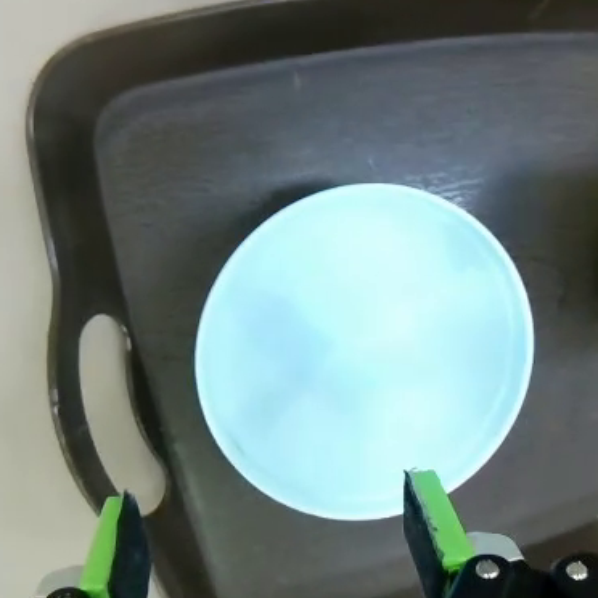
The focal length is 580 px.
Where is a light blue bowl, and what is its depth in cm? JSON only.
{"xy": [365, 346], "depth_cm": 20.1}
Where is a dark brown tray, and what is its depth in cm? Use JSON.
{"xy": [356, 94], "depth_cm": 22.4}
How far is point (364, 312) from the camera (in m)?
0.20
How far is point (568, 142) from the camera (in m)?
0.24
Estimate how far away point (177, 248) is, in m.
0.22
